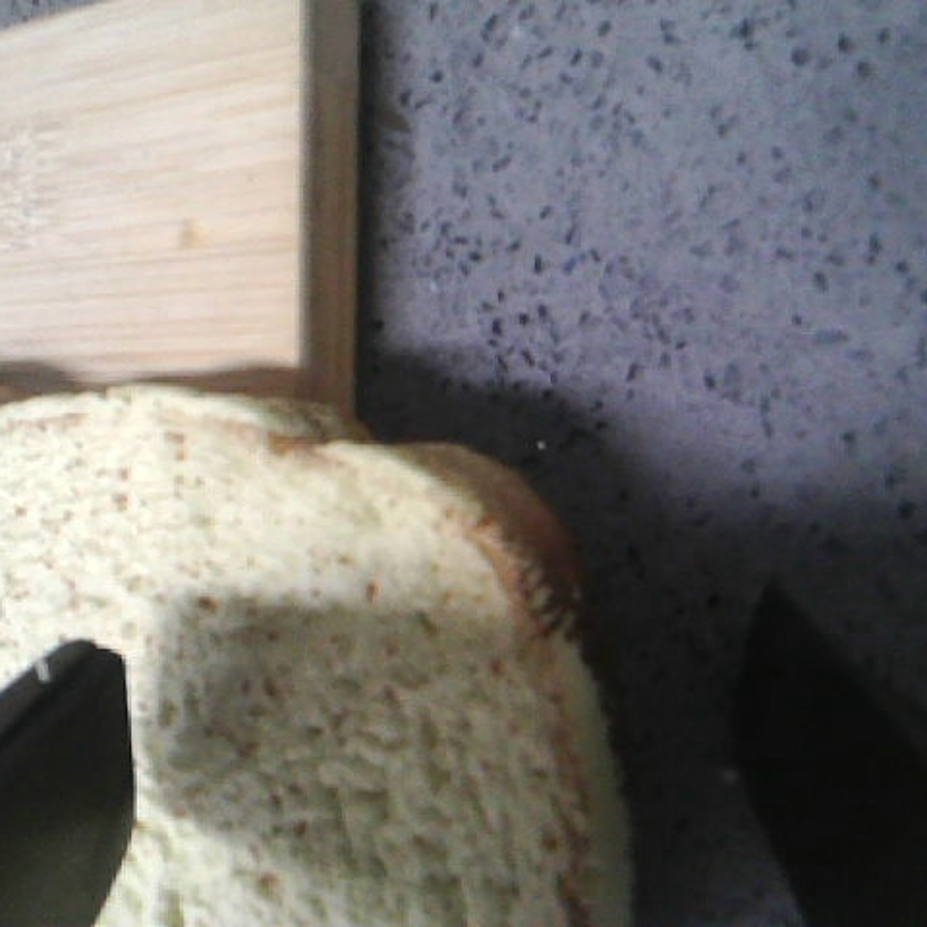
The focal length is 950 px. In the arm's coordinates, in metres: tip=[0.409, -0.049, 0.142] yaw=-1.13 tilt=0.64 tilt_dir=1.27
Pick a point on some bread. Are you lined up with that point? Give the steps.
Bread: at (321, 640)
Where the gripper would land if it went straight down: (433, 702)
Gap right in the picture ≈ -0.014 m
Gap up in the picture ≈ 0.007 m
Picture right, in the arm's axes = (cos(yaw), sin(yaw)) = (cos(-1.13), sin(-1.13)) = (0.427, -0.904)
Picture up, in the arm's axes = (-sin(yaw), cos(yaw)) = (0.904, 0.427)
Move = gap right * picture right + gap up * picture up = -0.014 * (0.427, -0.904) + 0.007 * (0.904, 0.427) = (0.000, 0.016) m
New position = tip + move = (0.409, -0.049) + (0.000, 0.016) = (0.409, -0.033) m
Distance to move = sqrt(0.000^2 + 0.016^2) = 0.016 m
Lined up (within 0.02 m)? 0.016 < 0.02, so yes
